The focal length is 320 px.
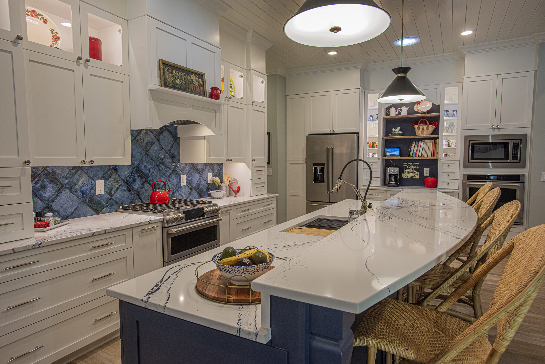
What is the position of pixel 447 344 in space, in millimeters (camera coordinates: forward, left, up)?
(1165, -636, -591)

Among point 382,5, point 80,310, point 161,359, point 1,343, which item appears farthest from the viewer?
point 382,5

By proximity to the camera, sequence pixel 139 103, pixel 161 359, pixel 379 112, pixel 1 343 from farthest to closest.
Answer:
pixel 379 112 > pixel 139 103 > pixel 1 343 > pixel 161 359

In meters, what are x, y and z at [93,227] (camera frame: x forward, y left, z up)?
(2.31, 1.29, -0.33)

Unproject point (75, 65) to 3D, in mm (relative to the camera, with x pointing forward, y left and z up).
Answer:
(2355, 1448, 859)

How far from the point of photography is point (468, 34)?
13.3ft

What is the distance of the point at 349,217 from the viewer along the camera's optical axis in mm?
2459

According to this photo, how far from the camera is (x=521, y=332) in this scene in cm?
251

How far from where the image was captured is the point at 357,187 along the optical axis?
541 cm

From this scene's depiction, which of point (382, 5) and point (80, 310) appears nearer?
point (80, 310)

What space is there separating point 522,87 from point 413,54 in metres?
1.50

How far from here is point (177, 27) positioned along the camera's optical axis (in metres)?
2.97

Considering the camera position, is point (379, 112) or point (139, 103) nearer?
point (139, 103)

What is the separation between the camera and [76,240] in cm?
211

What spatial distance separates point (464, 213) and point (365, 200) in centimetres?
73

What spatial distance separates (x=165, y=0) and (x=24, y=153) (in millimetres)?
1779

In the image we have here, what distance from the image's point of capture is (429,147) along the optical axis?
5.13 m

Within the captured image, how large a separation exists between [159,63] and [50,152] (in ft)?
3.77

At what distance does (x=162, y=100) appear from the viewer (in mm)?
2846

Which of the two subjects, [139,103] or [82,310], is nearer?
[82,310]

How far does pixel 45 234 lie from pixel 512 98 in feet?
17.9

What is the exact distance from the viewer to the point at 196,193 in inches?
153

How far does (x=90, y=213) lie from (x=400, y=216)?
96.6 inches
